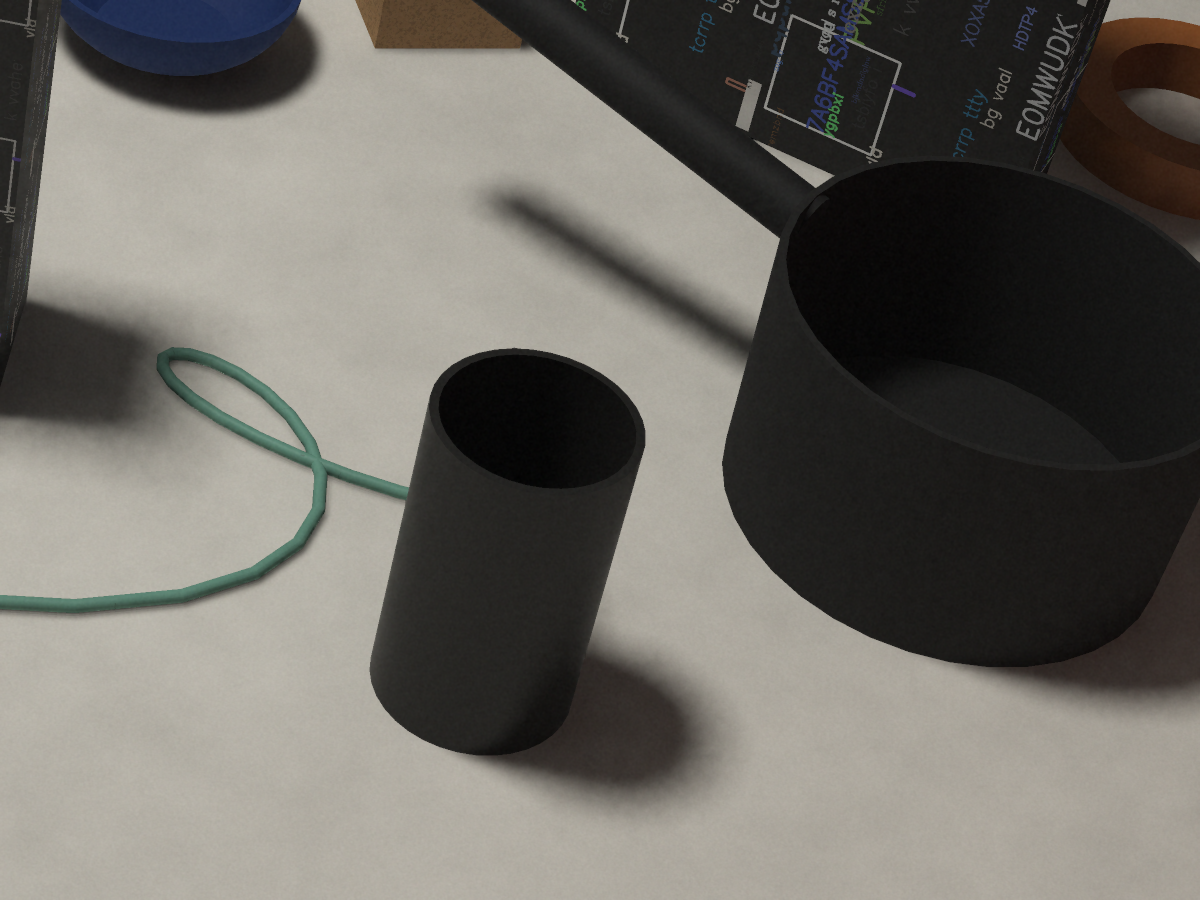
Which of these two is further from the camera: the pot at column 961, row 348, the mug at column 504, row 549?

the pot

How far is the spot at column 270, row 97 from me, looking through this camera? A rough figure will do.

approx. 129 centimetres

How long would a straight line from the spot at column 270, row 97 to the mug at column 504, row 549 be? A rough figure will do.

approx. 36 centimetres

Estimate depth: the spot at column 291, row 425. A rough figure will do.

approx. 114 centimetres

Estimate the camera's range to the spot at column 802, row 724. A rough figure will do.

approx. 108 centimetres

